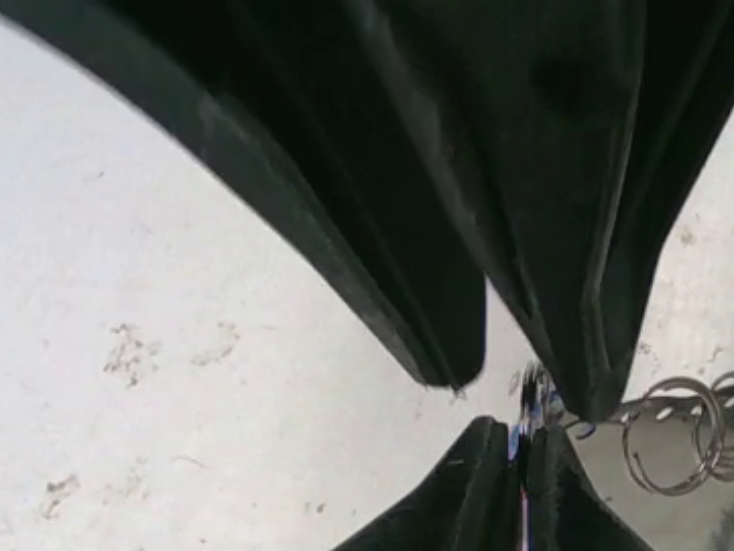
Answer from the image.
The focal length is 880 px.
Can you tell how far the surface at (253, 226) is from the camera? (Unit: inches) 18.1
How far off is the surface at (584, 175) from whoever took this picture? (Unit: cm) 9.2
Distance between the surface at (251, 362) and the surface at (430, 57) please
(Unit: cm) 34.8
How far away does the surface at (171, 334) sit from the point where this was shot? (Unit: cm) 44.3
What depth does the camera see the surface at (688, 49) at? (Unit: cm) 9.9
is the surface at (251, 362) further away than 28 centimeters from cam Yes.
